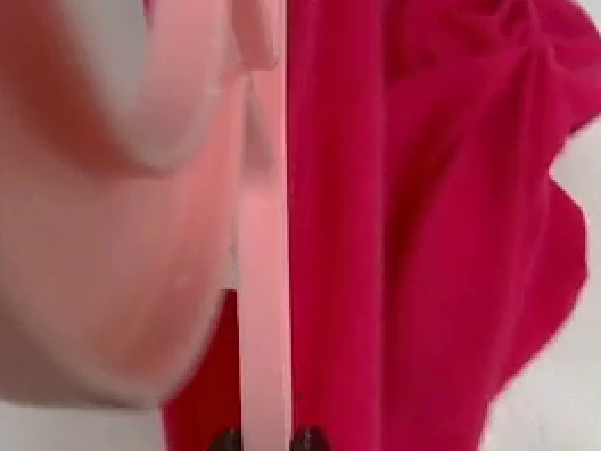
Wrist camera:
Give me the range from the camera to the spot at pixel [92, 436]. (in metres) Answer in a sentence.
The range from the camera to the spot at pixel [92, 436] is 0.381 metres.
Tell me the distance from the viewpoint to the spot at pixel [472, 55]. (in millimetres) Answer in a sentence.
Measured from the camera, the spot at pixel [472, 55] is 295 millimetres away.
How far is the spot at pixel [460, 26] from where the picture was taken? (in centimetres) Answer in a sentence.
The range from the camera to the spot at pixel [460, 26] is 29.6 centimetres.
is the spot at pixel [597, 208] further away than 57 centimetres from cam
No
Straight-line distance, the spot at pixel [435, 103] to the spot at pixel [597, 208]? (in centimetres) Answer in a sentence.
Measured in 3D, the distance from the spot at pixel [435, 103] to the spot at pixel [597, 208] is 18.0 centimetres.
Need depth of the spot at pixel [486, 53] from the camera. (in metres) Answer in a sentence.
From the viewpoint of this photo, the spot at pixel [486, 53] is 0.296 metres away.
